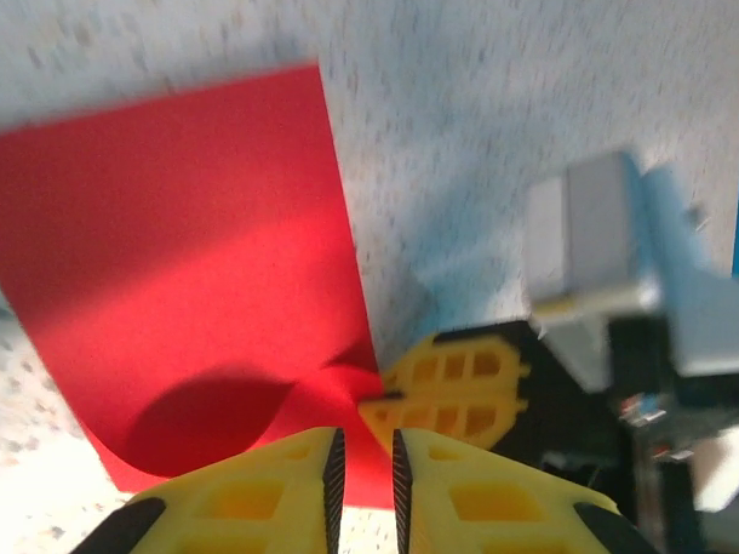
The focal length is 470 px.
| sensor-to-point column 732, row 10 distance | 38 centimeters. |
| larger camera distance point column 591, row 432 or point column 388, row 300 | Point column 388, row 300. |
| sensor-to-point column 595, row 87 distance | 26 centimeters. |
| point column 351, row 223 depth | 17 centimeters. |
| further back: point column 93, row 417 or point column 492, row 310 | Point column 492, row 310. |
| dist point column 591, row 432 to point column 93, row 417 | 13 centimeters. |
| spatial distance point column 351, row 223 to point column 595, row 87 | 18 centimeters. |
